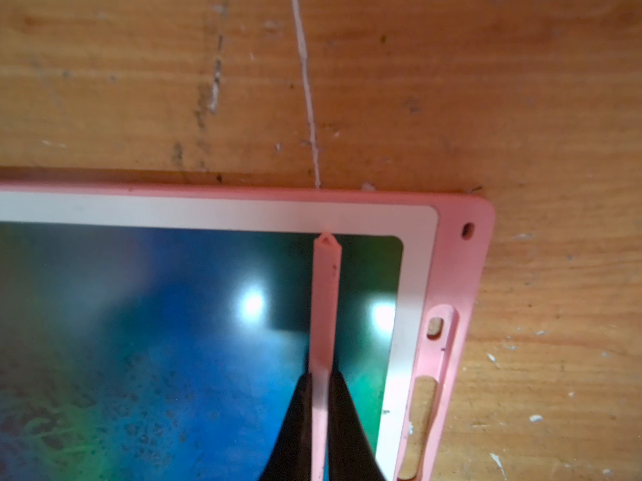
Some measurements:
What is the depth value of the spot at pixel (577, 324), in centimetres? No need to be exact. 9 cm
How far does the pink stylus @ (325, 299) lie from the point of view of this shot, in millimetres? 86 mm
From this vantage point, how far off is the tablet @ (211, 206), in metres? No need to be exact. 0.08 m
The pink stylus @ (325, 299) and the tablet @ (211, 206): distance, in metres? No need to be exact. 0.04 m
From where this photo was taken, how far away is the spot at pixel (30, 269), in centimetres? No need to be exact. 9 cm
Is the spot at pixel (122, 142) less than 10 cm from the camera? yes
